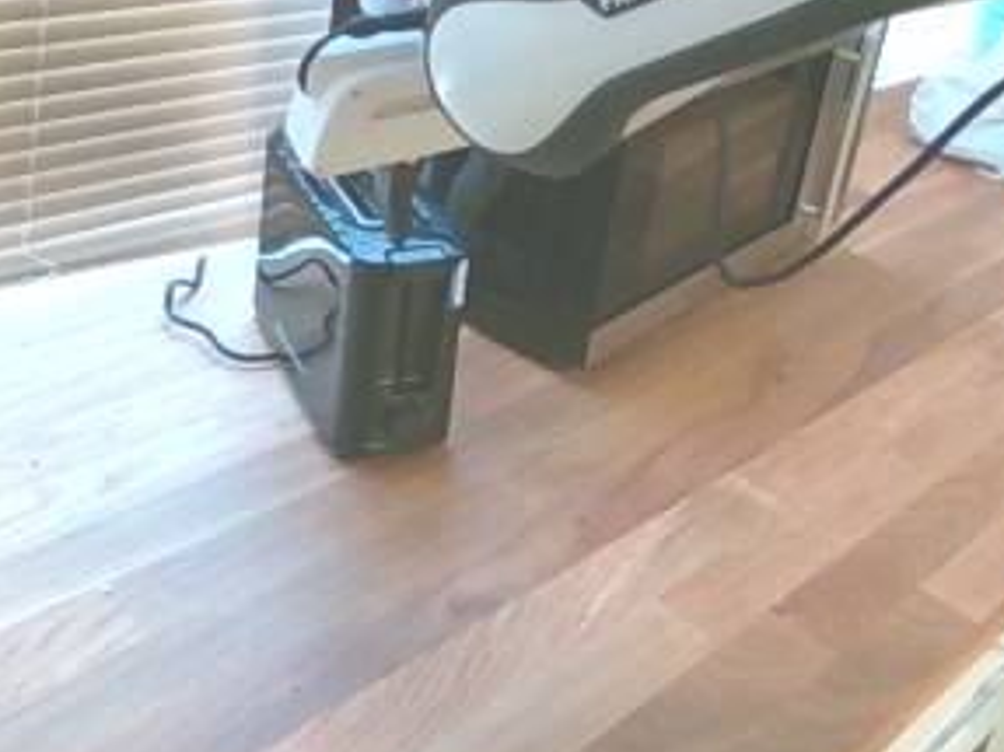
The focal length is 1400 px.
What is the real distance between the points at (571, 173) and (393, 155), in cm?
20.2
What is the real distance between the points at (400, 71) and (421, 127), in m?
0.05
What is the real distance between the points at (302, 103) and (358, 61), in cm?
4.2
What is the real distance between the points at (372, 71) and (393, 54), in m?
0.02
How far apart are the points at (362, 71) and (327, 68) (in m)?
0.02
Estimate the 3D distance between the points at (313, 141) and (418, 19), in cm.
8.2
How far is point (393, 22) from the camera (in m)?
0.68
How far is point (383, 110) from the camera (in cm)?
71.2
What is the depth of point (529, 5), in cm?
52.2
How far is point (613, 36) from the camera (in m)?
0.51
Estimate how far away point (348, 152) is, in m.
0.72
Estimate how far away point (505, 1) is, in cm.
52.9
